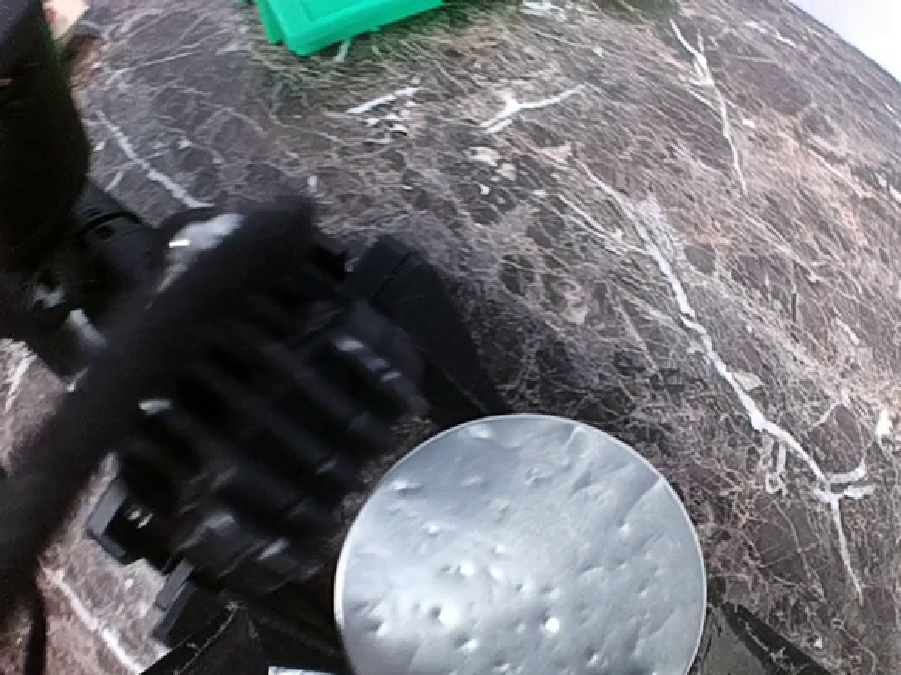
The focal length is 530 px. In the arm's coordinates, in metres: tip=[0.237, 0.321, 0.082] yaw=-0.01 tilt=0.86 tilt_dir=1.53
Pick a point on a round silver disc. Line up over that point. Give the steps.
Round silver disc: at (520, 596)
Where the gripper would land: (481, 638)
Gap right in the picture ≈ 0.008 m
Gap up in the picture ≈ 0.008 m
Picture right, in the arm's axes = (cos(yaw), sin(yaw)) = (cos(-0.01), sin(-0.01)) = (1.000, -0.010)
Picture up, in the arm's axes = (-sin(yaw), cos(yaw)) = (0.010, 1.000)
Move = gap right * picture right + gap up * picture up = 0.008 * (1.000, -0.010) + 0.008 * (0.010, 1.000) = (0.008, 0.008) m
Goal = tip + move = (0.237, 0.321) + (0.008, 0.008) = (0.245, 0.329) m
Distance to move = sqrt(0.008^2 + 0.008^2) = 0.011 m
Lined up to begin with (within 0.02 m)? 0.011 < 0.02, so yes
